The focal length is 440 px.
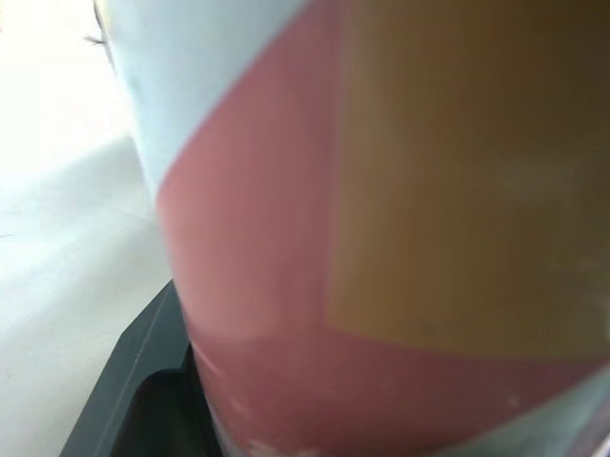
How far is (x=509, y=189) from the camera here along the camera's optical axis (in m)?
0.046

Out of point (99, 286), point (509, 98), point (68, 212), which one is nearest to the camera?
point (509, 98)

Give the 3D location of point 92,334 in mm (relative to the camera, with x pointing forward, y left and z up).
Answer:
(113, 54, -27)

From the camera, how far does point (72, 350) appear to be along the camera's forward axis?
0.357 feet

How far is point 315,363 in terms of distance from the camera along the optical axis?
0.058m

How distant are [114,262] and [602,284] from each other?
0.411 ft

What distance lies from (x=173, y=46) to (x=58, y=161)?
0.152 meters

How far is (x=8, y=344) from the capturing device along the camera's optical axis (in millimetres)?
110

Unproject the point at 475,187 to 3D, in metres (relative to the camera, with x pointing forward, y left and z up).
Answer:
(0.047, -0.019, 0.004)

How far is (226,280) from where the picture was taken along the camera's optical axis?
6.1 centimetres

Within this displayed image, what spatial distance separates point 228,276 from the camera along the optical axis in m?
0.061

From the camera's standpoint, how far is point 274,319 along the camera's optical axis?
2.31 inches

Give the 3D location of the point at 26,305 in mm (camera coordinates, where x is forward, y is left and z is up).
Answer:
(121, 75, -21)

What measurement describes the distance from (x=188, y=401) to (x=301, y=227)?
0.114 ft

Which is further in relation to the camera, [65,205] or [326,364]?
[65,205]

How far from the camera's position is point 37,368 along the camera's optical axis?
0.105 m

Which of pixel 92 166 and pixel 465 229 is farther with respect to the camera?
pixel 92 166

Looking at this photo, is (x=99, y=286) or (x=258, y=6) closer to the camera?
(x=258, y=6)

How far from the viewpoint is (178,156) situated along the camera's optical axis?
2.41 inches

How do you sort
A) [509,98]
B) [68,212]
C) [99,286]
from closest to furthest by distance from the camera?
[509,98]
[99,286]
[68,212]

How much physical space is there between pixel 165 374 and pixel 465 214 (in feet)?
0.156

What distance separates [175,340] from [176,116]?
0.112 feet
